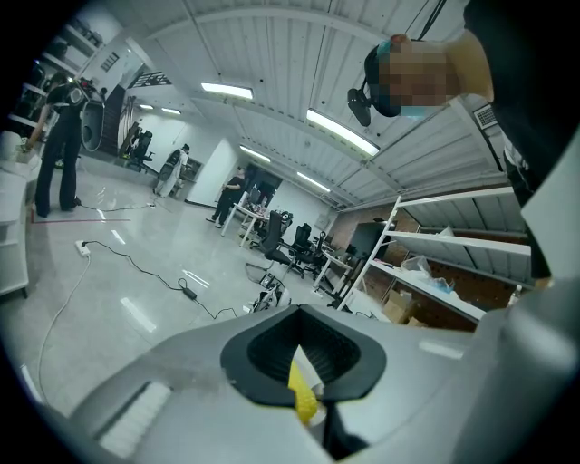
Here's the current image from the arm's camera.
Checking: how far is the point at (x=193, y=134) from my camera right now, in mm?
The depth is 2992 mm.
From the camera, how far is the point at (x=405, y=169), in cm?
It's 193.9 cm away.
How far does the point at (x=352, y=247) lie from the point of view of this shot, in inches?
I'd estimate 100.8 in.
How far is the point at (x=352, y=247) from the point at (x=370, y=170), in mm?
About 1539 mm apart.
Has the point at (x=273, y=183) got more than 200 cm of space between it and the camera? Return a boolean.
True
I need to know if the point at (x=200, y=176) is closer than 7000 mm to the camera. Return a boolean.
True
